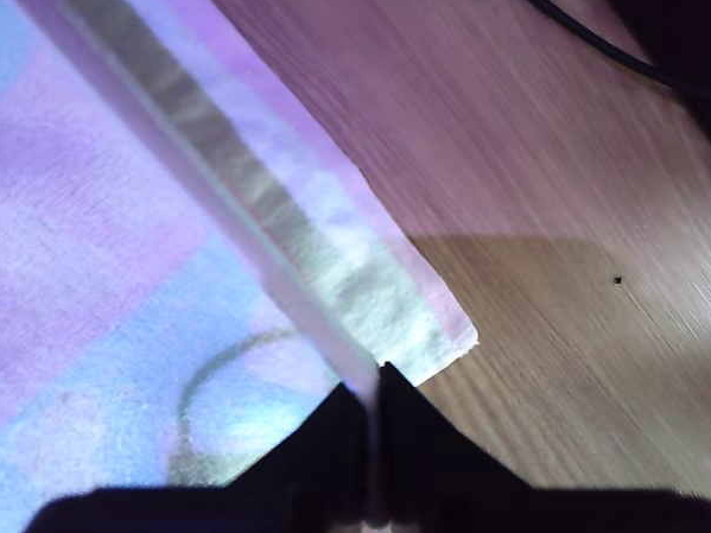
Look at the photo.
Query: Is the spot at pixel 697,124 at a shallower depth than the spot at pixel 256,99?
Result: no
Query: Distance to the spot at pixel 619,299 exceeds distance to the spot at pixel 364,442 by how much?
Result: The spot at pixel 619,299 is 0.096 metres farther back.
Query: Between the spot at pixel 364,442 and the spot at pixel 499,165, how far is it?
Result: The distance is about 0.128 metres.
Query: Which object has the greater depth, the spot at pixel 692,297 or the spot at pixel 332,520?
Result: The spot at pixel 692,297 is further away.
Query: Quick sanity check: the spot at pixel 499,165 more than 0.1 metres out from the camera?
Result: yes
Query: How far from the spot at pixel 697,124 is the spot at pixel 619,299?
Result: Somewhere around 0.079 metres.
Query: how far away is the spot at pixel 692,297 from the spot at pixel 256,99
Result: Straight line: 0.181 metres.
